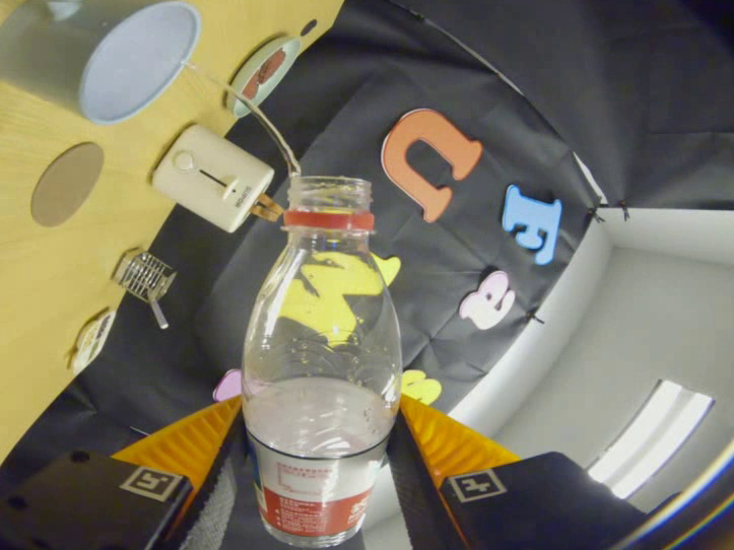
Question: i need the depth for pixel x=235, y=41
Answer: 303mm

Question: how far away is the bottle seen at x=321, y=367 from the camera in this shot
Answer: 100mm

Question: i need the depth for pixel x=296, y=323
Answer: 101mm

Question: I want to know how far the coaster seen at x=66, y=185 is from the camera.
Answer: 210mm

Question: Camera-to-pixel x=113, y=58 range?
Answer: 73mm

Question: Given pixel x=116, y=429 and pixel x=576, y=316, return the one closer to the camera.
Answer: pixel x=116, y=429

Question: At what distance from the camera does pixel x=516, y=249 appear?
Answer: 1188mm

